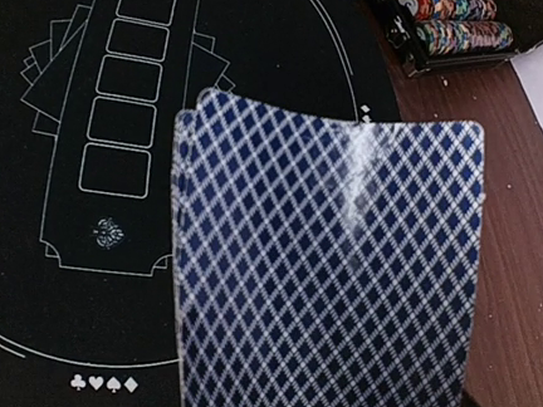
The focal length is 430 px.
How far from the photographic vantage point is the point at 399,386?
0.07 metres

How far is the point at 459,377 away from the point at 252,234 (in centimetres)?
4.7

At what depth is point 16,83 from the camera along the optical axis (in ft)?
0.83

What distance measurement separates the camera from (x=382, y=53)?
0.40 m

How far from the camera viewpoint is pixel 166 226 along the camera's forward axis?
273 millimetres

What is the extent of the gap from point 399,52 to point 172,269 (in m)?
0.31

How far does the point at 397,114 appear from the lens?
380 mm

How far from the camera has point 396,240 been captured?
7.4 cm

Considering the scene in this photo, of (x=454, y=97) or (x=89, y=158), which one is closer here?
(x=89, y=158)

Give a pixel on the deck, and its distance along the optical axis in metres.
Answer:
(331, 298), 0.073 metres

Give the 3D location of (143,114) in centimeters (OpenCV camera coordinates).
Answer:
(-9.0, -6.0, 28.6)

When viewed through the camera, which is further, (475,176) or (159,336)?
(159,336)

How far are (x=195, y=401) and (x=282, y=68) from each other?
31.3cm

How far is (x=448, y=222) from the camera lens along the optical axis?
72 millimetres

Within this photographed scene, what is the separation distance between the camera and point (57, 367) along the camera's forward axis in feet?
0.73

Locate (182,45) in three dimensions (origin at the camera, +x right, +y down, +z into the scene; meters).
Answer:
(-0.071, -0.121, 0.313)

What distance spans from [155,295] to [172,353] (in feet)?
0.12

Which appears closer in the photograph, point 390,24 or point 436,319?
point 436,319
